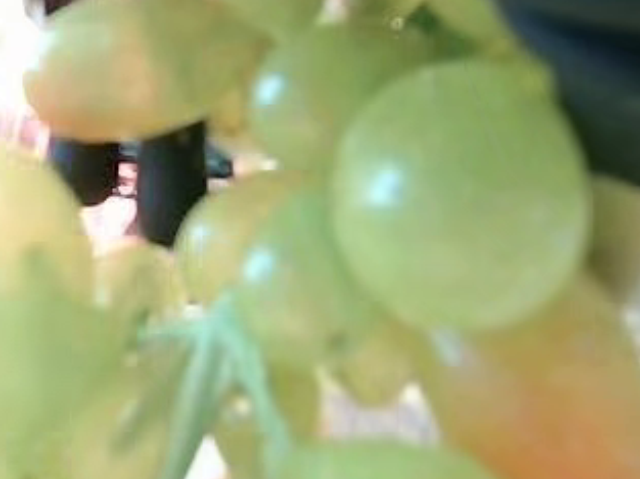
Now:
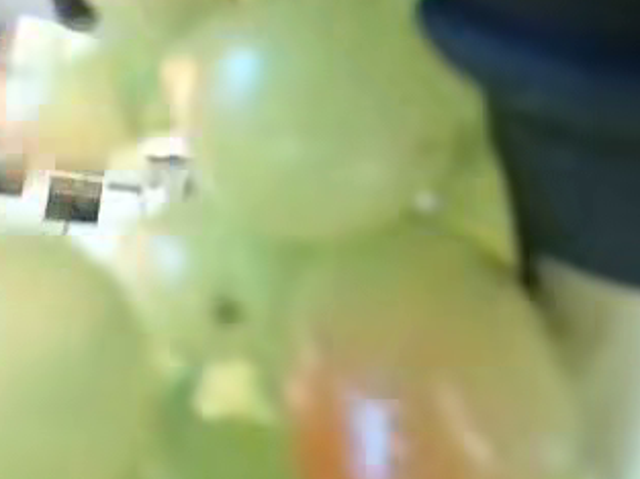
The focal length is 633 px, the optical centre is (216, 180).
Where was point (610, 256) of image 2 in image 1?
on the gripper
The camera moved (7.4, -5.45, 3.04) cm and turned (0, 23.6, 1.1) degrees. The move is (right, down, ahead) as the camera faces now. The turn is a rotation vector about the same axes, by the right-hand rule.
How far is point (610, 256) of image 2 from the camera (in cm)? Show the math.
In image 1: it moves with the camera, so can't triangulate
Depth ≈ 5.4 cm
